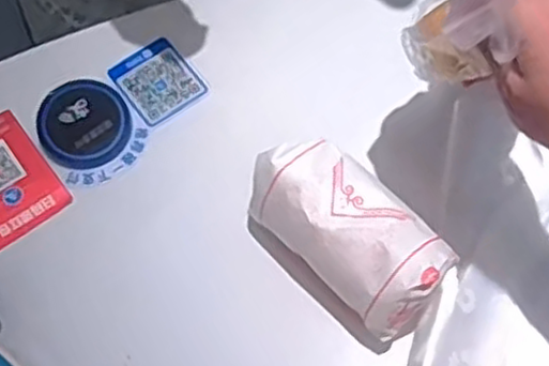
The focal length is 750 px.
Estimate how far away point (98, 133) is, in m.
0.653
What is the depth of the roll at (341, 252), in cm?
58.4
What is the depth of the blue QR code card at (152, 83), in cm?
68.5
